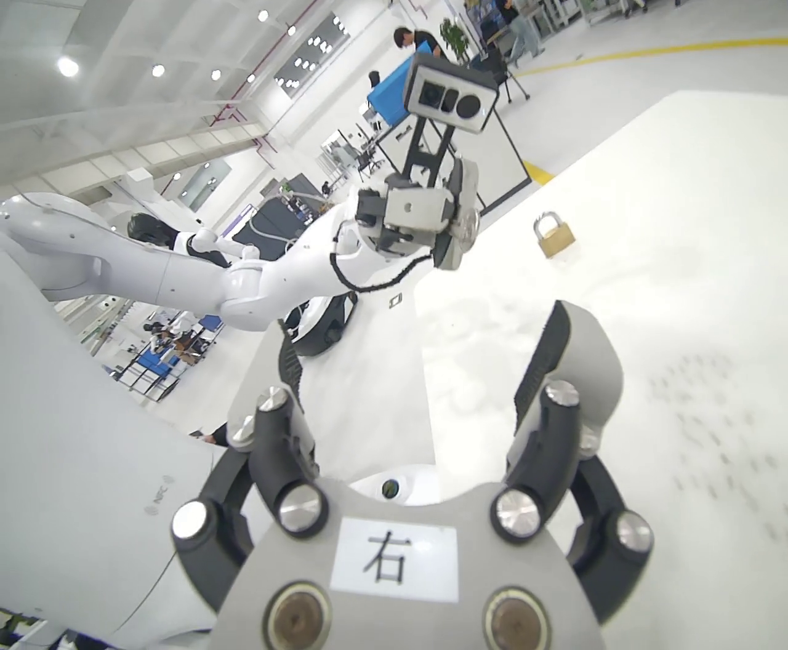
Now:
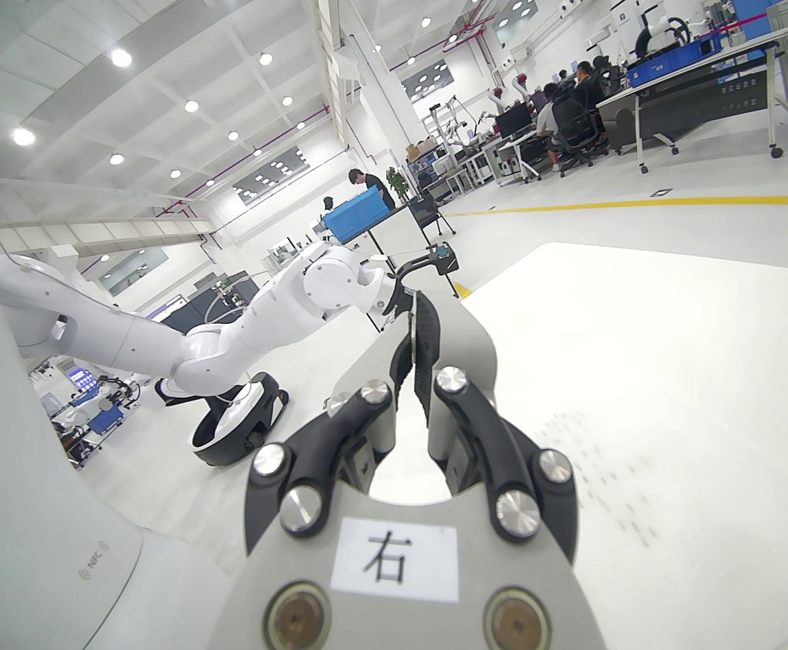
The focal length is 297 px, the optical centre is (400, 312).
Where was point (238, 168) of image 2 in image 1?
[275, 55]
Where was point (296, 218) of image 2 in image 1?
[344, 104]
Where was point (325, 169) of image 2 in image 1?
[368, 36]
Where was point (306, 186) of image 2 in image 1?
[349, 63]
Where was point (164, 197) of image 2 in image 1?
[212, 104]
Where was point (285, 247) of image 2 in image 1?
[337, 141]
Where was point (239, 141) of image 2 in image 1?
[271, 21]
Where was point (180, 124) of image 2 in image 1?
[208, 14]
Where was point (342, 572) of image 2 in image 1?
on the gripper
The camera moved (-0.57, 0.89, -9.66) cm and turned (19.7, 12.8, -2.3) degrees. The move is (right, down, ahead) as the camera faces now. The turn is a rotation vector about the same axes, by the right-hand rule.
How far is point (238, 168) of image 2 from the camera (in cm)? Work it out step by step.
Same point in image 1: (275, 55)
Lens distortion: too large to triangulate
Depth ≈ 583.9 cm
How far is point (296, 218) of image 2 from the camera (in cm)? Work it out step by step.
Same point in image 1: (344, 104)
Lens distortion: too large to triangulate
Depth ≈ 614.5 cm
